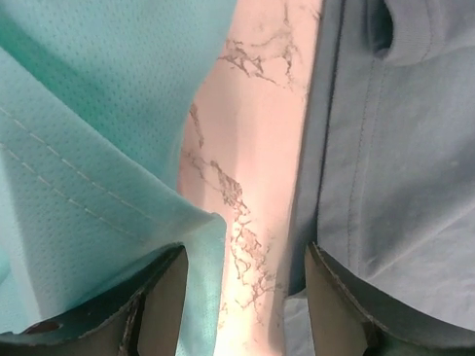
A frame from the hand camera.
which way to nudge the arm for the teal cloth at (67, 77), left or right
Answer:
left
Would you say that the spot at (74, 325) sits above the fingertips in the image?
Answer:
no
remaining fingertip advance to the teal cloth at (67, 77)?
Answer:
1.6 centimeters
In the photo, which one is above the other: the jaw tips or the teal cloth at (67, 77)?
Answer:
the teal cloth at (67, 77)
